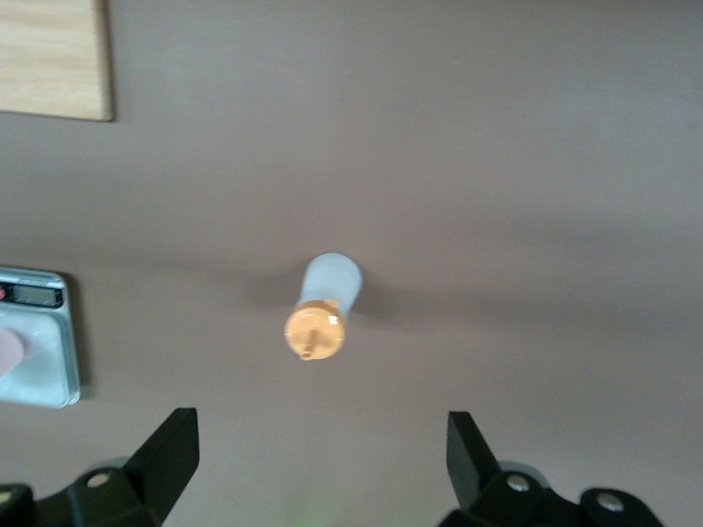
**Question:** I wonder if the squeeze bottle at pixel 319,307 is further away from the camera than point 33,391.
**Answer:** nope

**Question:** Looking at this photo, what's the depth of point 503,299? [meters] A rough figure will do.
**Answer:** Around 0.53 meters.

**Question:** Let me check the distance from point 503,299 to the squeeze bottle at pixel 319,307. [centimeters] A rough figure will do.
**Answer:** 26 centimeters or so.

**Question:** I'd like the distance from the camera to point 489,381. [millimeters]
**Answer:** 569 millimeters from the camera.

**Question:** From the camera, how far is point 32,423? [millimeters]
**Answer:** Depth: 661 millimeters.

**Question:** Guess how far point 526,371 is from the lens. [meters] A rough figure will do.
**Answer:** The depth is 0.56 meters.

